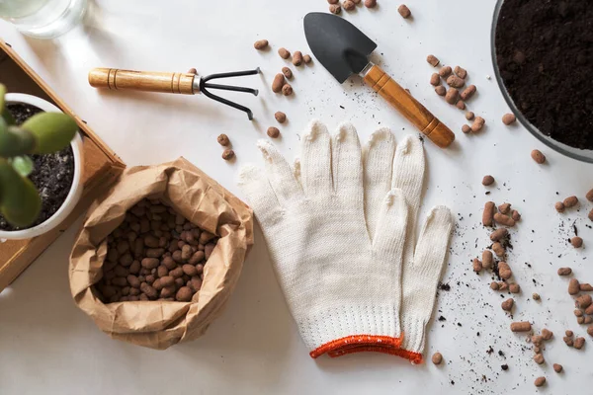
> Compute the depth of the glove cuff @ <350, 328> in camera coordinates.
[A] 32.7 inches
[B] 104.8 inches
[C] 58.6 inches
[A] 32.7 inches
> Along the viewing direction, how far away is the orange stitched cuff @ <356, 345>?
[A] 12.7 inches
[B] 7.9 inches
[C] 20.3 inches
[D] 32.6 inches
[D] 32.6 inches
> For this image, determine the depth of pixel <263, 269>.
[A] 16.1 inches
[B] 32.8 inches
[B] 32.8 inches
> distance camera pixel <318, 106>
[A] 32.7 inches
[B] 68.1 inches
[A] 32.7 inches
> distance camera the pair of gardening gloves @ <352, 240>
[A] 33.0 inches
[B] 154.7 inches
[C] 71.5 inches
[A] 33.0 inches
> What's the range from the camera to the brown paper bag @ <198, 211>?
[A] 60.5 inches
[B] 42.8 inches
[C] 30.3 inches
[D] 21.4 inches
[C] 30.3 inches
